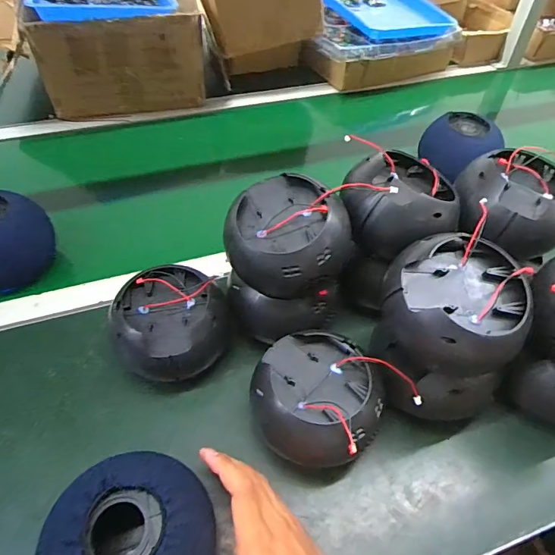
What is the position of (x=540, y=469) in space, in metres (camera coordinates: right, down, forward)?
(0.274, 0.201, 0.453)

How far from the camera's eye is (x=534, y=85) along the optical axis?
1.190 m

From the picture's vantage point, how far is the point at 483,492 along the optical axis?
0.435 m

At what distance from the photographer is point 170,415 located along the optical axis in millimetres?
496

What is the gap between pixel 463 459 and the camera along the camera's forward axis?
1.513 feet

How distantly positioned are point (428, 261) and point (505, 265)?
0.236 ft

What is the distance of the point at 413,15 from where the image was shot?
42.25 inches

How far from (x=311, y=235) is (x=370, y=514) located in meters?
0.275

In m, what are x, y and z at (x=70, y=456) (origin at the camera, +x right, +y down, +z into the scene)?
(-0.224, 0.193, 0.468)

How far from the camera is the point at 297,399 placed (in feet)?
1.368

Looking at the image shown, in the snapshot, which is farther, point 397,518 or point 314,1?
point 314,1

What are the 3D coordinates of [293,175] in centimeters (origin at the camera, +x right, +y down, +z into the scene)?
(1.7, -11.2, 47.8)

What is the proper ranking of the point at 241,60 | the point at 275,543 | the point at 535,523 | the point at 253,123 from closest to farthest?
the point at 275,543
the point at 535,523
the point at 241,60
the point at 253,123

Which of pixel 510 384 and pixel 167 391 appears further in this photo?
pixel 167 391

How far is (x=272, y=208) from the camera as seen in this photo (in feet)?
1.510

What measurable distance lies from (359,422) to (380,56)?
0.887 m

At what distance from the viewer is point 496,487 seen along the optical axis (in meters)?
0.439

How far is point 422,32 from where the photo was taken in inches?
39.94

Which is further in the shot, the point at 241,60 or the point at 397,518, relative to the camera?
the point at 241,60

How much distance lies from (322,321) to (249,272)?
5.13 inches

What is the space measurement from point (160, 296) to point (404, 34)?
885mm

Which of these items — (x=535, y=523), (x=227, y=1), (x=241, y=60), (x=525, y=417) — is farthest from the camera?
(x=241, y=60)

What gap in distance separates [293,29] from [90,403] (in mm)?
844
